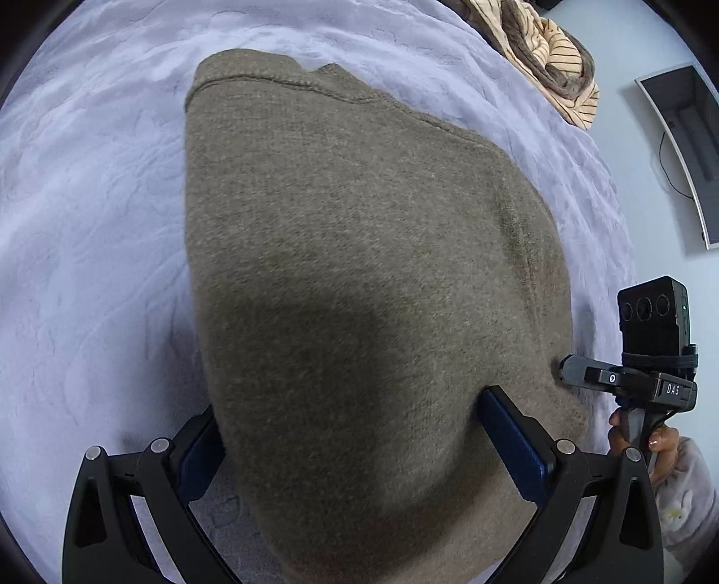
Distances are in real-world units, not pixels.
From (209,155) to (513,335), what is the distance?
0.502ft

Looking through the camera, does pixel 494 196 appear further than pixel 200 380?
Yes

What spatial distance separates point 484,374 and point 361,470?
0.07 meters

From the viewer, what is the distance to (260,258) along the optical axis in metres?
0.07

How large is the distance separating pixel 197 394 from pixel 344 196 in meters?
0.09

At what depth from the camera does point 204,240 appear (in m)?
0.07

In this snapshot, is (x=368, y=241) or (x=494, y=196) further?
(x=494, y=196)

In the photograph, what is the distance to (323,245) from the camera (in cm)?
8.4

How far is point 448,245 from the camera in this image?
0.11m

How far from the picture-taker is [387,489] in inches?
3.17

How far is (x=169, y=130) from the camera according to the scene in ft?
0.31

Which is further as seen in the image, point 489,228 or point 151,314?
point 489,228

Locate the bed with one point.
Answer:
[90,225]

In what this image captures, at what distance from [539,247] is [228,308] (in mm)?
179

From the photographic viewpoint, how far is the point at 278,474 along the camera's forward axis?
0.07 metres

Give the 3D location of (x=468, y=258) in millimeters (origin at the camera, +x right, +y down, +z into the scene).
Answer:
(49, -22, 119)

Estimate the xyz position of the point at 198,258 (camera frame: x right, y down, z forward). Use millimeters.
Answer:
(-47, -14, 70)

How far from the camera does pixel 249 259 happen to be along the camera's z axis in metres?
0.07
